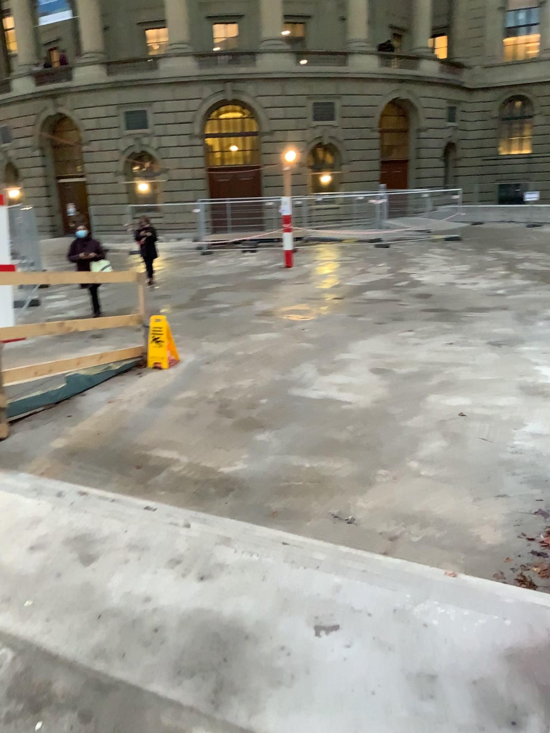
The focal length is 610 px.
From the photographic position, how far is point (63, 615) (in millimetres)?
1996

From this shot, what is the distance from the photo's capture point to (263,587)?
2078 mm

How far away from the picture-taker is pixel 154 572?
2.22 metres

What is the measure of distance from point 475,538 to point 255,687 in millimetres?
2435

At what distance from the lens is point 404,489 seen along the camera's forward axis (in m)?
4.35

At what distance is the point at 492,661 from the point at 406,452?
3226mm

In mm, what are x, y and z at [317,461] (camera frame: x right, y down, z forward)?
(353, 819, 4852)

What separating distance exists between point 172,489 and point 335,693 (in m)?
3.00

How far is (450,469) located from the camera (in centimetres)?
459

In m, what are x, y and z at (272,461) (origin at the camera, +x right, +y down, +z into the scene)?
(-0.01, 0.83, 4.89)

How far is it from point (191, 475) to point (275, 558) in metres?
2.49

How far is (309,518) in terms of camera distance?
160 inches

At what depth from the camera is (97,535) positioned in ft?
8.10

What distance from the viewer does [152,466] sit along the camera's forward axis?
4867mm

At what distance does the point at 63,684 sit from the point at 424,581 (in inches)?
50.2

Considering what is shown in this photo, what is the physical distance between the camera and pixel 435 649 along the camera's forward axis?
1.77 m

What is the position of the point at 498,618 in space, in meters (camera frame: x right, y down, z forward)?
(0.70, 0.81, 1.89)
